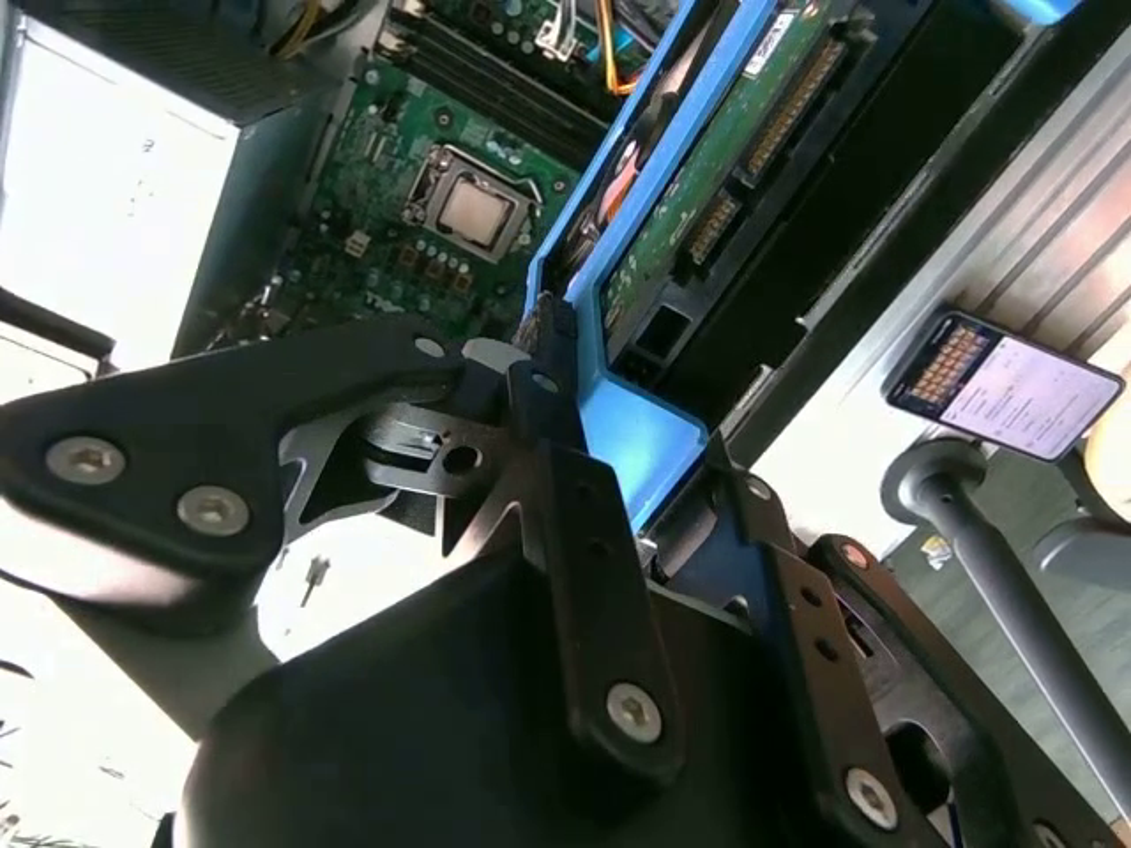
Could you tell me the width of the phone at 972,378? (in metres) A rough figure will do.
0.08 m.
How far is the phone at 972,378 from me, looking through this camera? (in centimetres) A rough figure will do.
49 cm.
